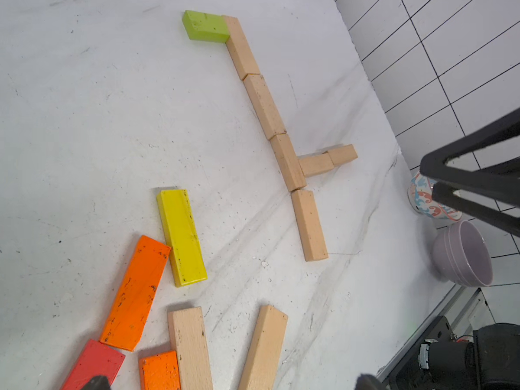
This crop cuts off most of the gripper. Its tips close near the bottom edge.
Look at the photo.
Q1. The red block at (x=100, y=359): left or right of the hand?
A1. left

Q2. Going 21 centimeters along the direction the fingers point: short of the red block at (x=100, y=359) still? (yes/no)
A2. No

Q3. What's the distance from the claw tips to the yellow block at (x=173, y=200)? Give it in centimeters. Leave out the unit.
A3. 21

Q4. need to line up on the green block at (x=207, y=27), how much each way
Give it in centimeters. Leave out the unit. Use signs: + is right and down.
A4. -2, -13

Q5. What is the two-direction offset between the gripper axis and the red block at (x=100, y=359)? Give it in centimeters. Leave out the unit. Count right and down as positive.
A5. -9, 10

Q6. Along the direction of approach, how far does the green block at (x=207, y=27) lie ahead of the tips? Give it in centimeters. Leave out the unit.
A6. 39

